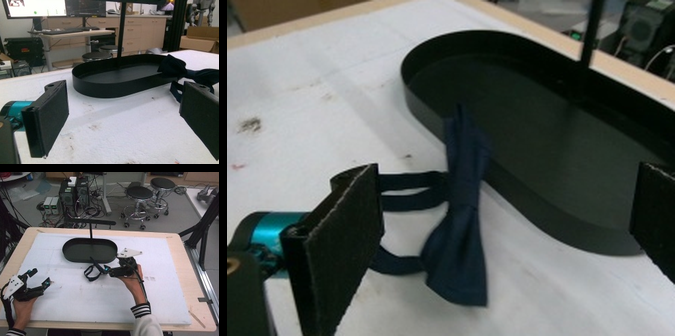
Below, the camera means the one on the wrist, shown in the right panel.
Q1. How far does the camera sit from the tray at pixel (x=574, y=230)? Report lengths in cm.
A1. 20 centimeters or so.

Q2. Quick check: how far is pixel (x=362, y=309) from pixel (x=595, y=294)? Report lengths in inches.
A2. It comes to 5 inches.

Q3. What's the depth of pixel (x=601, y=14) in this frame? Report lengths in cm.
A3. 26 centimeters.

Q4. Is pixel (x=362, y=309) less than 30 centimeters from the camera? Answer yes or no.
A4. yes

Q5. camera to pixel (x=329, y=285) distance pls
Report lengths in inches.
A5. Approximately 3 inches.

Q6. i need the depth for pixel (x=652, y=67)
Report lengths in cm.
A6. 143 centimeters or so.

